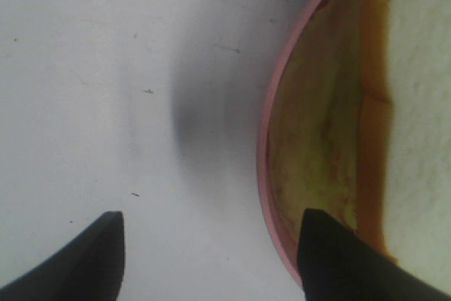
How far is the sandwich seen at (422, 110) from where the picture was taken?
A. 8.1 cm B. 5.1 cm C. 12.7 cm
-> C
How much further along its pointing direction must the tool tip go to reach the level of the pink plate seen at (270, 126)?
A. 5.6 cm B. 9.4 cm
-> A
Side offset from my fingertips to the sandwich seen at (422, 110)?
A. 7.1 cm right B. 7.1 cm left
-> A
